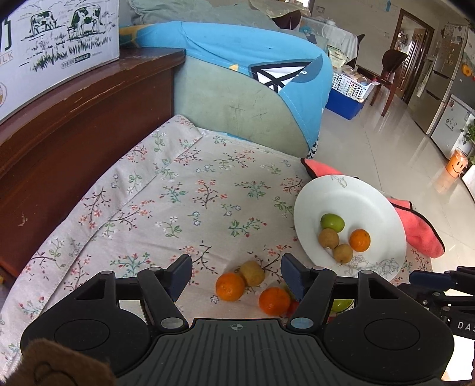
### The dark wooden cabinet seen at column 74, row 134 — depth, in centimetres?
20.9 centimetres

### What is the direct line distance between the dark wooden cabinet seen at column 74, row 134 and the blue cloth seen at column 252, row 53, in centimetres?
31.9 centimetres

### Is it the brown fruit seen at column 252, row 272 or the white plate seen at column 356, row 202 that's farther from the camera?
the white plate

